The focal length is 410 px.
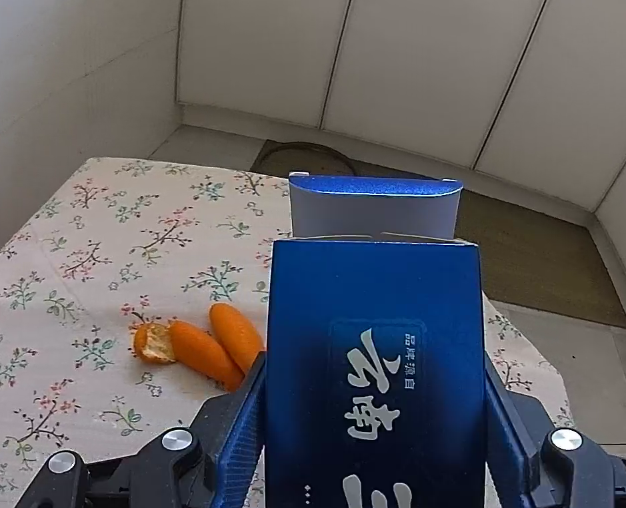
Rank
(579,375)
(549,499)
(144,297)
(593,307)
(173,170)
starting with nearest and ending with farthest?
(549,499)
(144,297)
(173,170)
(579,375)
(593,307)

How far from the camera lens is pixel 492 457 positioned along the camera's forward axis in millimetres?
84

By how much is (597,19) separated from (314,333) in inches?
38.82

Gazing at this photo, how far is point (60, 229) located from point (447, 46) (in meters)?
0.811

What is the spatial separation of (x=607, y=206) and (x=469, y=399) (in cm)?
113.9

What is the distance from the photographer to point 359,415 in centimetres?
9.4

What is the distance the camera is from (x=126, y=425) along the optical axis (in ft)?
0.867

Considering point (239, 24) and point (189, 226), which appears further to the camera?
point (239, 24)

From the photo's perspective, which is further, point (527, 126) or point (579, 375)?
point (527, 126)

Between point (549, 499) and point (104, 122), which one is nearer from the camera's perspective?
point (549, 499)

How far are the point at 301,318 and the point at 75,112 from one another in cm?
71.5

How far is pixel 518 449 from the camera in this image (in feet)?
0.232

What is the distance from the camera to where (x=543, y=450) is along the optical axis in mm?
68

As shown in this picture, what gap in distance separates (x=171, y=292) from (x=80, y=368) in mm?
107

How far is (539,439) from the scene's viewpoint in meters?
0.072

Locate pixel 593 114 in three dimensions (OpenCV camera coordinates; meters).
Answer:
(0.674, -0.352, 0.796)

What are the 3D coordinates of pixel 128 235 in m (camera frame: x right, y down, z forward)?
(-0.190, -0.019, 0.392)

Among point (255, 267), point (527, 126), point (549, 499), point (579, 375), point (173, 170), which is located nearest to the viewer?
point (549, 499)

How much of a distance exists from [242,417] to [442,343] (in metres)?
0.052

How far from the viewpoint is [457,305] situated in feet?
0.321

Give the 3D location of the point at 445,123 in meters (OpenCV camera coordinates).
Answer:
(0.311, -0.317, 0.916)

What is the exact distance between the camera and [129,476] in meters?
0.072

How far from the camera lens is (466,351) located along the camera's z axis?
0.095 m
